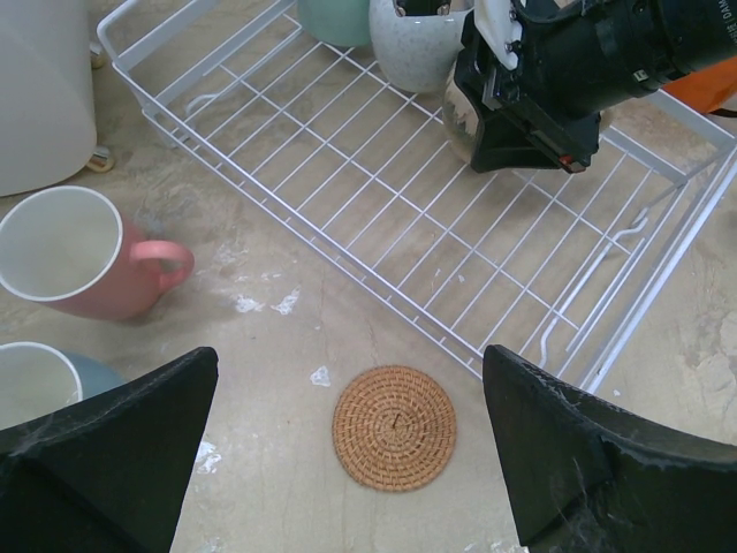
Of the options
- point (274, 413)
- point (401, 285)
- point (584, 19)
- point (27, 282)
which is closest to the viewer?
point (584, 19)

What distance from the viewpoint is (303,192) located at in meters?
0.424

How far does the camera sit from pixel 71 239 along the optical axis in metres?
0.336

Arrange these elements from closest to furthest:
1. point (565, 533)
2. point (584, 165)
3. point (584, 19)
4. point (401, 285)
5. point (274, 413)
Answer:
1. point (565, 533)
2. point (584, 19)
3. point (584, 165)
4. point (274, 413)
5. point (401, 285)

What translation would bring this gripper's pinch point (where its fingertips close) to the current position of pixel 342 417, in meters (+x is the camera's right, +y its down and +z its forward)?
(-0.017, 0.086, 0.212)

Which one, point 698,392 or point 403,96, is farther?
point 403,96

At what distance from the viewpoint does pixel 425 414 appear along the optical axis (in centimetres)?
36.4

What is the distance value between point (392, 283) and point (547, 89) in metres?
0.212

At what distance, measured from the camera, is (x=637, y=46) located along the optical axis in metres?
0.196

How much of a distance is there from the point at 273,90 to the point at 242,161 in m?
0.088

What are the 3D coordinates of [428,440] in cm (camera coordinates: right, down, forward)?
(4.4, 12.8, 35.8)

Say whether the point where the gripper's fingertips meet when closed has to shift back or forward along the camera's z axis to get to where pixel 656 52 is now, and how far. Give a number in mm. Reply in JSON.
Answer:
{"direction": "forward", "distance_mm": 46}

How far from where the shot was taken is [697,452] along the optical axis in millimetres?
61

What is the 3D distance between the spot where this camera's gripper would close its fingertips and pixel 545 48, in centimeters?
18.9

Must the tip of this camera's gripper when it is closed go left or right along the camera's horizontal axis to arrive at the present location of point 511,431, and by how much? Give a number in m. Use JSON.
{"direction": "right", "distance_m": 0.045}

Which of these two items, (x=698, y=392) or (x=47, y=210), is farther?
(x=698, y=392)

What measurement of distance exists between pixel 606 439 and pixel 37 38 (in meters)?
0.369

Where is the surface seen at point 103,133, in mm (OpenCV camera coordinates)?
(-265, -144, 433)

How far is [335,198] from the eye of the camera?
42.3 cm

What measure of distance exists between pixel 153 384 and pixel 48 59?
11.45 inches

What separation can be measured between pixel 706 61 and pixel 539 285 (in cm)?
23.9

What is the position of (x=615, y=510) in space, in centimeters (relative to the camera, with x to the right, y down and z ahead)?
(3.8, 3.6, 6.9)

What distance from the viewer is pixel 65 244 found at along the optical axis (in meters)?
0.334

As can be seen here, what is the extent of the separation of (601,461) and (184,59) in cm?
52.7

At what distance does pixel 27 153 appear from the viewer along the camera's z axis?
13.82 inches

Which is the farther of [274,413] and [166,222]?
[166,222]

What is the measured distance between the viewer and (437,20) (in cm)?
33.7
